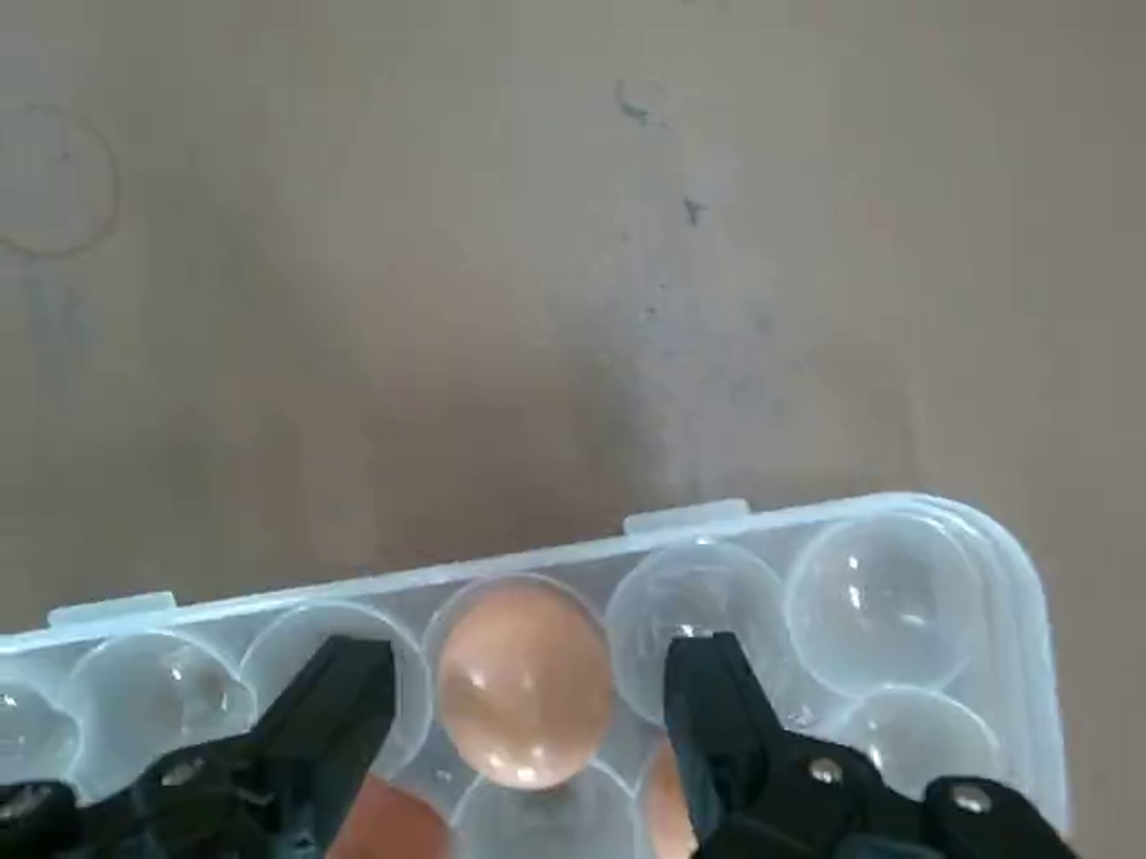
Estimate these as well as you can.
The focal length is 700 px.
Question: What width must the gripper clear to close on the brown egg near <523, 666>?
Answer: 4.2 cm

